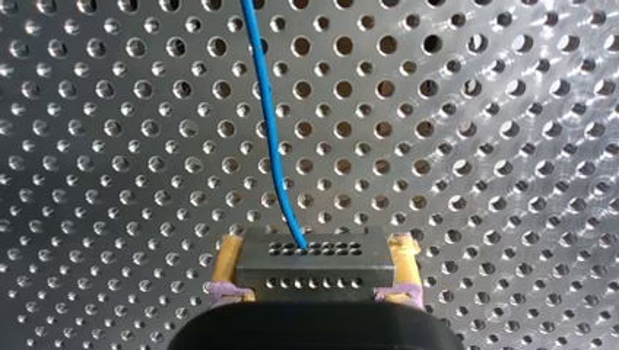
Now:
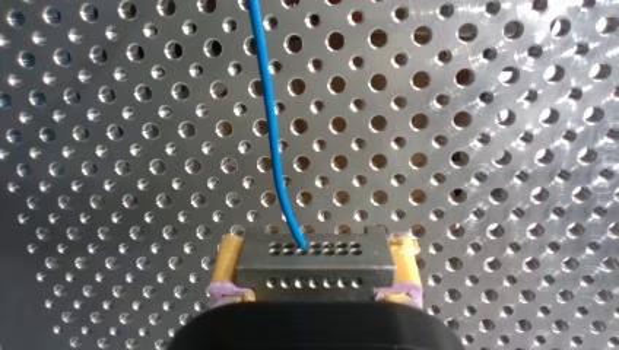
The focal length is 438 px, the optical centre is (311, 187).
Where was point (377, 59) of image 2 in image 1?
out of view
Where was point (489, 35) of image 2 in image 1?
out of view
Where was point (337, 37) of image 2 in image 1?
out of view
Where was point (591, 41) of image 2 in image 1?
out of view
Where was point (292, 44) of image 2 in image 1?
out of view
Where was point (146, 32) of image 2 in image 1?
out of view
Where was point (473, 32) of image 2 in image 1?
out of view
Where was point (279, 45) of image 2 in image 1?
out of view
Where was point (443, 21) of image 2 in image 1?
out of view
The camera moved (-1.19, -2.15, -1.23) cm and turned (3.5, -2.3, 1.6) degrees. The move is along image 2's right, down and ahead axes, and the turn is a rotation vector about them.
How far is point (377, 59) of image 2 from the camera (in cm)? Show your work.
In image 1: out of view, so can't triangulate
Estimated depth ≈ 21.0 cm
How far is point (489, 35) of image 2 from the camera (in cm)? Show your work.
In image 1: out of view, so can't triangulate
Estimated depth ≈ 20.1 cm
